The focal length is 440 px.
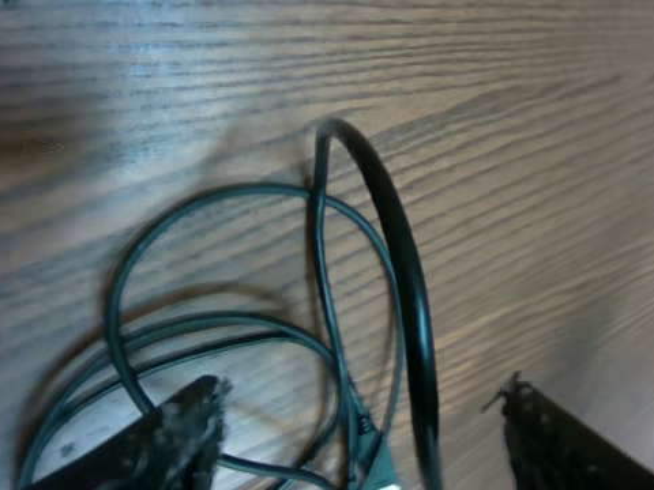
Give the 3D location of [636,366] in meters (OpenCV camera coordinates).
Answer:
(0.267, 0.105, 0.354)

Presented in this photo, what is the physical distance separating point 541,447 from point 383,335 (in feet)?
0.45

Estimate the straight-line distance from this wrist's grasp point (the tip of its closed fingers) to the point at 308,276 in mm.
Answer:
90

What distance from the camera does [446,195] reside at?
205mm

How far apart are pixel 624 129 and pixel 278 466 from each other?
10.91 inches

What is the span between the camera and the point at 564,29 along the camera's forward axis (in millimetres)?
215

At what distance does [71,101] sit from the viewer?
13.1 cm

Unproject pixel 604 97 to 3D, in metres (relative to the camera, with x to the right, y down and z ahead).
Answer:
(0.163, -0.087, 0.244)

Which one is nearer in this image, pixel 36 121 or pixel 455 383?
pixel 36 121

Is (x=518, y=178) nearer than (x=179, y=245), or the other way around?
(x=179, y=245)

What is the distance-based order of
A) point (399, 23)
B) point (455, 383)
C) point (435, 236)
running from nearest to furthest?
point (399, 23), point (435, 236), point (455, 383)

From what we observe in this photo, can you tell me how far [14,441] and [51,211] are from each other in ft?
0.24

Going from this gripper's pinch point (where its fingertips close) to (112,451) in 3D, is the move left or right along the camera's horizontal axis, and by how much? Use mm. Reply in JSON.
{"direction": "left", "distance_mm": 39}

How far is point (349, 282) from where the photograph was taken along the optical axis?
0.19 meters

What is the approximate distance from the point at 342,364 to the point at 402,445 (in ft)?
0.24

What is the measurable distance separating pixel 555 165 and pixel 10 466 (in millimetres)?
269

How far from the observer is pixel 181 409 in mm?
79

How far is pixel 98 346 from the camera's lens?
0.15 metres

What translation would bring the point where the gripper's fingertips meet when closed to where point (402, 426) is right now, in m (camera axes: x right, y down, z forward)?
(0.032, 0.062, 0.136)

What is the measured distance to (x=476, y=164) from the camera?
209 mm

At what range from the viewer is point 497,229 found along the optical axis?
228 millimetres

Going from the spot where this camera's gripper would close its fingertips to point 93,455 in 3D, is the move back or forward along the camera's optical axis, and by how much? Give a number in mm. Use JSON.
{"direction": "back", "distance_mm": 30}

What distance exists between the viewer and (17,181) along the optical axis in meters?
0.13

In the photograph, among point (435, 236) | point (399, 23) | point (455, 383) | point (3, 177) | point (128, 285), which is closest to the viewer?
point (3, 177)

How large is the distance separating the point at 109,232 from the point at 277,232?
55 millimetres

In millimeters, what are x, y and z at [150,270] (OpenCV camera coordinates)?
(-58, 8, 153)
